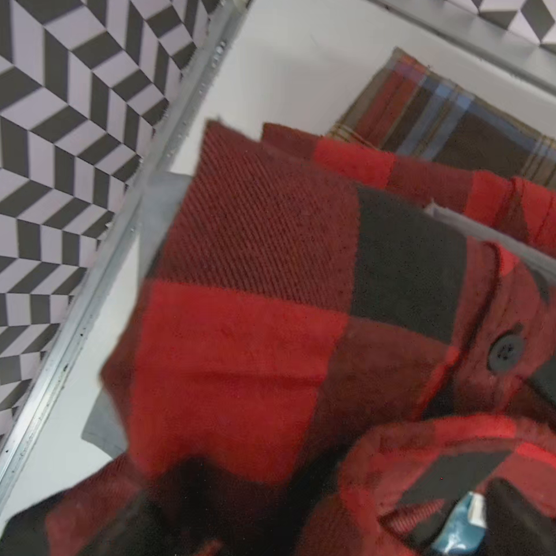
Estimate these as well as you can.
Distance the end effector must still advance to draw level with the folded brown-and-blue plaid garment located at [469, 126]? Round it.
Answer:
21 centimeters
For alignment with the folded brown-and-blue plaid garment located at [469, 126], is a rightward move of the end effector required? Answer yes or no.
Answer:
yes
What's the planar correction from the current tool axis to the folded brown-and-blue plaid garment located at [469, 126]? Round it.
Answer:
13 centimeters to the right, 4 centimeters up
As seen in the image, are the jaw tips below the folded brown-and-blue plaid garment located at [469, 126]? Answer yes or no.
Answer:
yes
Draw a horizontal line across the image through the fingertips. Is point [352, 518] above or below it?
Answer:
below
